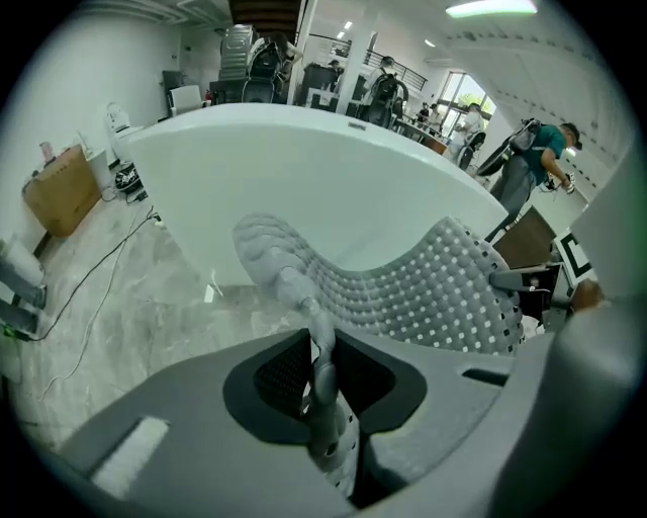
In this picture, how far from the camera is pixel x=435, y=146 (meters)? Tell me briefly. About 2.46 m.
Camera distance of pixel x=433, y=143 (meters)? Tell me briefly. Somewhere near 2.44 m.
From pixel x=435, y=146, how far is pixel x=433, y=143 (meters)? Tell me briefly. About 0.08 m.
